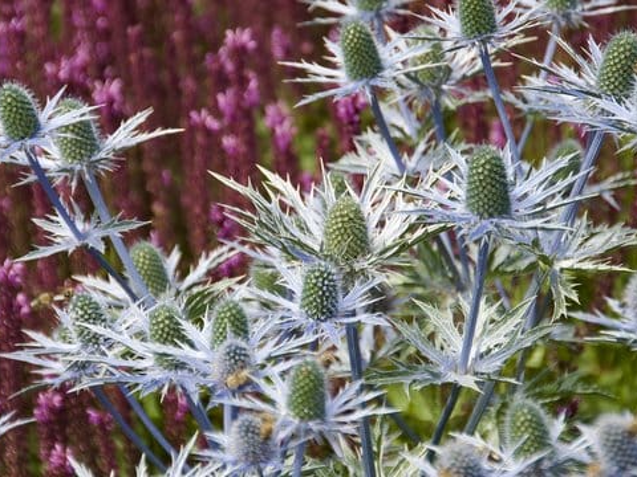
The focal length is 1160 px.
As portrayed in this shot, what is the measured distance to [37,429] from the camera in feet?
11.4

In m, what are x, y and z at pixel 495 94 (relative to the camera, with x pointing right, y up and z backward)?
(0.41, 0.34, -2.72)

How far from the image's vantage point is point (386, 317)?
2670 mm

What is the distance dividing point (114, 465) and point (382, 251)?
4.01 ft

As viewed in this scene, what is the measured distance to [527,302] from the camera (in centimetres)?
236

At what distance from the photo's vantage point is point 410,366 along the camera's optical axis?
7.65ft

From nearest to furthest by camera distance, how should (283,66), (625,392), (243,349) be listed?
(243,349) → (625,392) → (283,66)

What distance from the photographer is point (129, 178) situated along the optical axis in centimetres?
416

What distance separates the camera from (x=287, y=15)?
5.13 m

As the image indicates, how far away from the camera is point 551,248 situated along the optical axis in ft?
8.56

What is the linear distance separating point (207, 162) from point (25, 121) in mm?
1541

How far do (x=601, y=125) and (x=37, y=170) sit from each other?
3.82 feet

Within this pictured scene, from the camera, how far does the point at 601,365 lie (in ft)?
12.5

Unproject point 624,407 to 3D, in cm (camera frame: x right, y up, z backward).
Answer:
(93, -51, -356)

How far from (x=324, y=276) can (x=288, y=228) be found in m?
0.22

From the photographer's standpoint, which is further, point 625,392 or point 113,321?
point 625,392

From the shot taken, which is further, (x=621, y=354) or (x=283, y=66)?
(x=283, y=66)

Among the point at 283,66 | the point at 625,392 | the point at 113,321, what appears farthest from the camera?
the point at 283,66

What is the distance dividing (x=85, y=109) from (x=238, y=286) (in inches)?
19.4

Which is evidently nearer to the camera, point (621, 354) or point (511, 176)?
point (511, 176)

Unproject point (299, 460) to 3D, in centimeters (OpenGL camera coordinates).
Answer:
(-3, -37, -194)

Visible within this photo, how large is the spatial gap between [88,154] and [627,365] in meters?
1.86

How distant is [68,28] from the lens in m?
4.72
